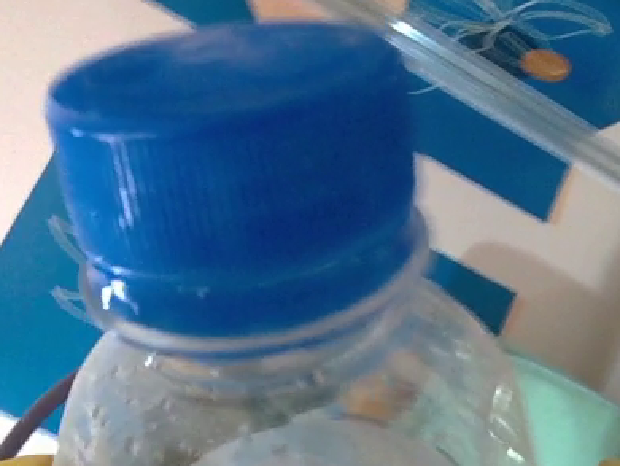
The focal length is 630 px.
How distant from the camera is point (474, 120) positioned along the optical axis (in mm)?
864

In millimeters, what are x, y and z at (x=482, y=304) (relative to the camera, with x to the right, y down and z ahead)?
(233, 97, 835)

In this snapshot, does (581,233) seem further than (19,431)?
Yes

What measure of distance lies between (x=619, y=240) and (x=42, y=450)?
2.671ft

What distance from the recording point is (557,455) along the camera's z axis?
665mm

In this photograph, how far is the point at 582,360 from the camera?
84.9cm

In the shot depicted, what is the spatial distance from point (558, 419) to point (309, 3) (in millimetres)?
596

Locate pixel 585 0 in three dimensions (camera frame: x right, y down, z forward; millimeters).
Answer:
(290, -244, 659)

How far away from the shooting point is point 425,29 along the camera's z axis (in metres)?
0.826

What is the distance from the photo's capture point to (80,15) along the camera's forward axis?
782 mm

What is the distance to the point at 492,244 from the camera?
0.849m

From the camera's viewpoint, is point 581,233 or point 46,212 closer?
point 46,212

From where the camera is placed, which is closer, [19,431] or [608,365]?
[19,431]

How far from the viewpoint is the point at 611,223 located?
892 mm

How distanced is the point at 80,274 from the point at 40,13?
320 millimetres

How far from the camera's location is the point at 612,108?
2.622 ft

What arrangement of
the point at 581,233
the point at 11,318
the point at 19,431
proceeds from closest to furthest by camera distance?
the point at 19,431, the point at 11,318, the point at 581,233

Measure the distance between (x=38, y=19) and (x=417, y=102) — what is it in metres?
0.486

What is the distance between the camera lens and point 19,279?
0.730 metres

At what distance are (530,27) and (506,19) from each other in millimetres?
29

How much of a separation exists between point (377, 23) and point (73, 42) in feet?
1.257

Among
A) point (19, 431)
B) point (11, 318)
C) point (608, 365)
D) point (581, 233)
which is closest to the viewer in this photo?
point (19, 431)

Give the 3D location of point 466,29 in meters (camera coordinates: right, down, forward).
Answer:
(0.198, -0.256, 0.795)
